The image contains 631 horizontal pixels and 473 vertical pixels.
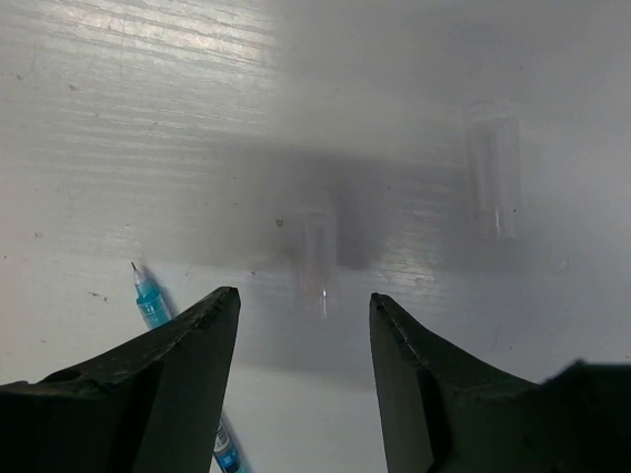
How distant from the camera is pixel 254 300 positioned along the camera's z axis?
16.8 cm

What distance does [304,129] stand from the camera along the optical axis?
5.65 inches

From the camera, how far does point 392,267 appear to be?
0.535 ft

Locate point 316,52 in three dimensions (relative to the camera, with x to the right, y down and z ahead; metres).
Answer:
(0.000, -0.056, 0.135)

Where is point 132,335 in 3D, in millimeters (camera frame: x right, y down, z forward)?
(-74, 40, 175)

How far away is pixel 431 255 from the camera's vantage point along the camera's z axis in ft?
0.530

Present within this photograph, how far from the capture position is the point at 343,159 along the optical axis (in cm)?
14.8

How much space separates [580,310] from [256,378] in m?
0.135

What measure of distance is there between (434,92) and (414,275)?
66mm

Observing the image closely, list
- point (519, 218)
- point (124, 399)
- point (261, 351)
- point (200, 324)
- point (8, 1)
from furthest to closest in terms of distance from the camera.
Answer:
point (261, 351), point (519, 218), point (8, 1), point (200, 324), point (124, 399)

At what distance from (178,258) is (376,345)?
8.1cm

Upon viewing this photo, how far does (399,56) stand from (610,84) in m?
0.069

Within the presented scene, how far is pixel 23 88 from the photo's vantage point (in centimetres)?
13.8

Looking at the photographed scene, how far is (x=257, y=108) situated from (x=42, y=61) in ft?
0.219

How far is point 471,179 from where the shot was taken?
0.150 meters

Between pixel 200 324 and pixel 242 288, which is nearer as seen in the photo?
pixel 200 324

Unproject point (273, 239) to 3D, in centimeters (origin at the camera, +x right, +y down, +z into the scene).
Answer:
(-1.5, 0.1, 15.9)

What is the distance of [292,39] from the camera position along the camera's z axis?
0.437ft

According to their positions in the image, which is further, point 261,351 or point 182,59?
point 261,351

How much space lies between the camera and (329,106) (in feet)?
0.462

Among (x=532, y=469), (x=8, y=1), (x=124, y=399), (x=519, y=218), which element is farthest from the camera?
(x=519, y=218)

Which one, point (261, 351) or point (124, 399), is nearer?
point (124, 399)

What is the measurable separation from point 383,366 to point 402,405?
0.081ft
